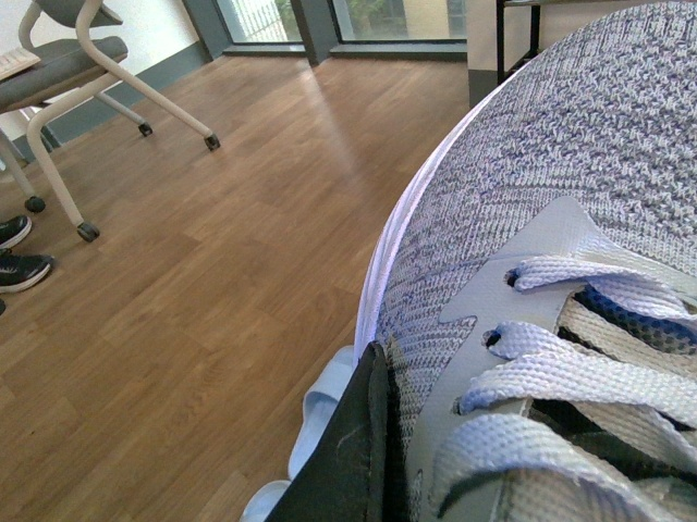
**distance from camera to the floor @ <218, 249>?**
Roughly 113.1 cm

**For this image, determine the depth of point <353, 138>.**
Roughly 141.3 cm

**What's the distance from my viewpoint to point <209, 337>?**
Roughly 89.8 cm

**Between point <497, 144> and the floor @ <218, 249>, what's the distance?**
Roughly 108.0 cm

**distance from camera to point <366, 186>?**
Roughly 118.3 cm

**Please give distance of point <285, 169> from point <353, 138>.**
Roughly 24.3 cm

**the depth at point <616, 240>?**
Roughly 8.9 cm

